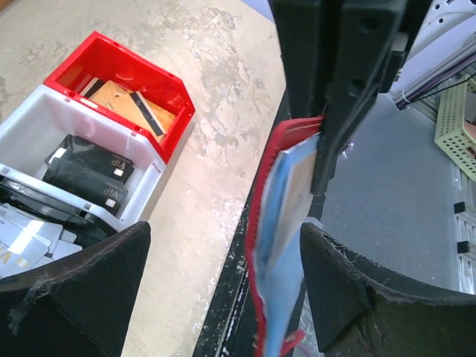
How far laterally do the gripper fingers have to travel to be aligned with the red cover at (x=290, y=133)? right: 29 mm
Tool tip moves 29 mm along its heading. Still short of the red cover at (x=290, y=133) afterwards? no
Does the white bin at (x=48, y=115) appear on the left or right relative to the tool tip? left
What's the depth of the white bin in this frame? 377 mm
